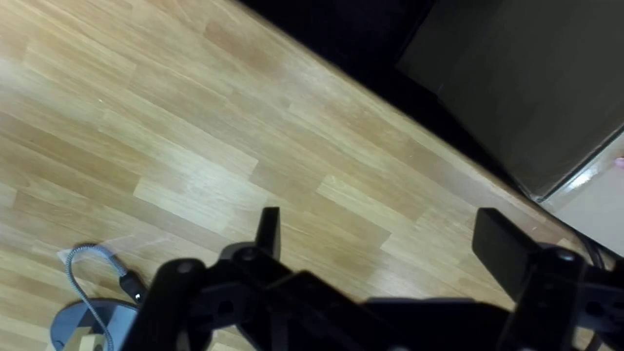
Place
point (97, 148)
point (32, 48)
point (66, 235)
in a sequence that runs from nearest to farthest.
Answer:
point (32, 48), point (97, 148), point (66, 235)

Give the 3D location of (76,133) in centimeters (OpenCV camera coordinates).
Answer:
(-23.2, -4.3, 35.2)

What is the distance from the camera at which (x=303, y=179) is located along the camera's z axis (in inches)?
15.63

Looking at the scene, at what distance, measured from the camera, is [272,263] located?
110 mm

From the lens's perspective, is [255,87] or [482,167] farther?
[482,167]

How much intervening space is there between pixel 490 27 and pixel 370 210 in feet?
1.38

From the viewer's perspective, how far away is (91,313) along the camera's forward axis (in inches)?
17.84

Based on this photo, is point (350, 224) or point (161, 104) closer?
point (161, 104)

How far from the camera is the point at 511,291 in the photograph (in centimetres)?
13.1

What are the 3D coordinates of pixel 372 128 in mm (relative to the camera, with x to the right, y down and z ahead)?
(63, -51, 375)

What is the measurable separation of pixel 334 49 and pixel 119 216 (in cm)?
86.4

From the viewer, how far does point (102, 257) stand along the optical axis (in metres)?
0.42

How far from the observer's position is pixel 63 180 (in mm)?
375

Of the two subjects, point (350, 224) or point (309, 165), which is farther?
point (350, 224)

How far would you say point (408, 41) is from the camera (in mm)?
1046

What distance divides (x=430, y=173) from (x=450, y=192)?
3.8 cm

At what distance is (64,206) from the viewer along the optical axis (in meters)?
0.39

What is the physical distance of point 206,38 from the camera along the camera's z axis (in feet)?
1.05

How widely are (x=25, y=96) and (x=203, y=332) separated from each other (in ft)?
1.12

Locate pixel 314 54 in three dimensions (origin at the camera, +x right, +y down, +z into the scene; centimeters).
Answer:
(0.2, -11.6, 33.8)

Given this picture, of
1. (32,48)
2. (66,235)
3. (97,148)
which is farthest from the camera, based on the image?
(66,235)

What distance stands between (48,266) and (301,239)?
30.3 centimetres

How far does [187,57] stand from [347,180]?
8.05 inches
